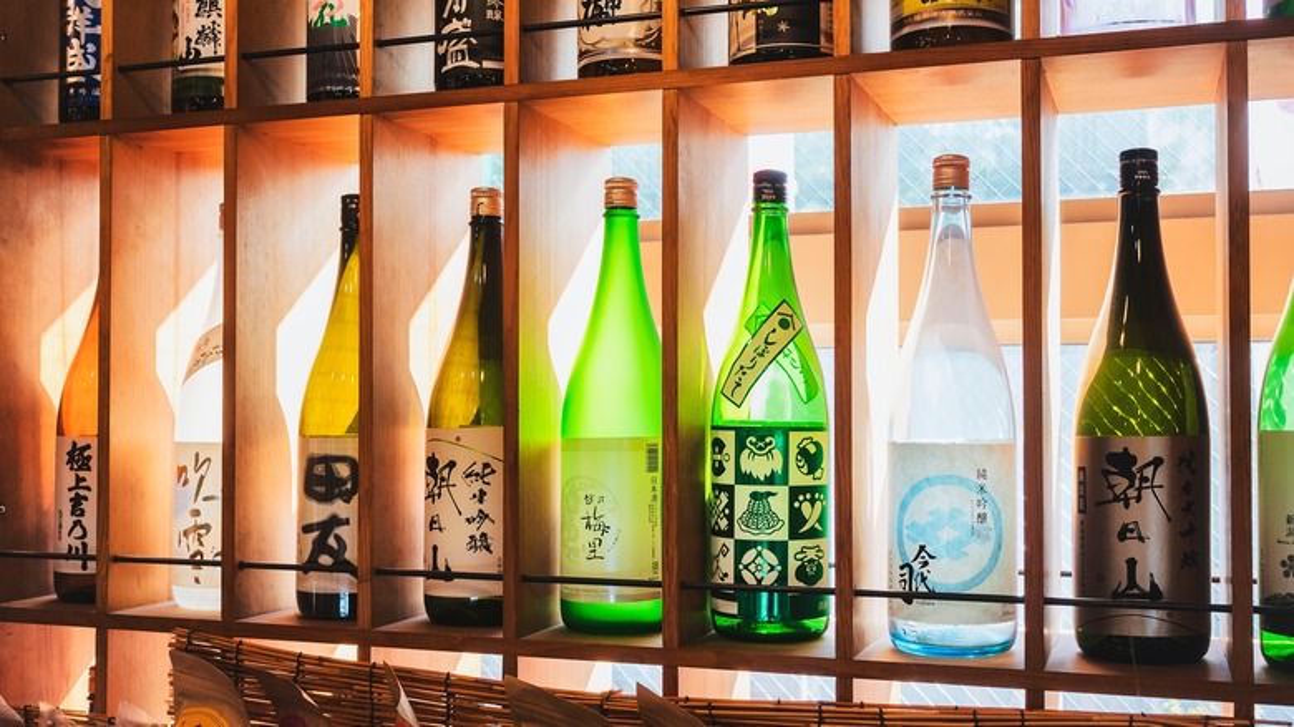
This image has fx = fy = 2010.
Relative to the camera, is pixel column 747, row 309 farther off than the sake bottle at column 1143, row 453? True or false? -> true
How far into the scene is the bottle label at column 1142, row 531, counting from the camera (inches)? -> 60.7 inches
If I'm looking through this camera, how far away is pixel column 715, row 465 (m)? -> 1.657 metres
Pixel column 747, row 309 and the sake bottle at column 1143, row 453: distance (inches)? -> 15.5 inches
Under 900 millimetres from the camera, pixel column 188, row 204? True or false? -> false
